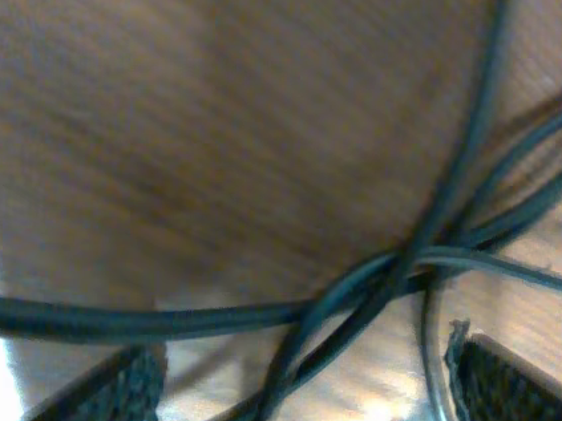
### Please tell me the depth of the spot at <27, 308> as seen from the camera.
86 millimetres, roughly.

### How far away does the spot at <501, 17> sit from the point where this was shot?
Looks like 105 millimetres.

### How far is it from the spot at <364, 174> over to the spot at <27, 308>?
My estimate is 77 millimetres.

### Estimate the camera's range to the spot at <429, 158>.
Close to 108 millimetres.

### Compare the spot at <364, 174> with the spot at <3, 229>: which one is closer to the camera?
The spot at <3, 229>.

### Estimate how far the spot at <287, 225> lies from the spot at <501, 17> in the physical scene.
About 75 millimetres apart.

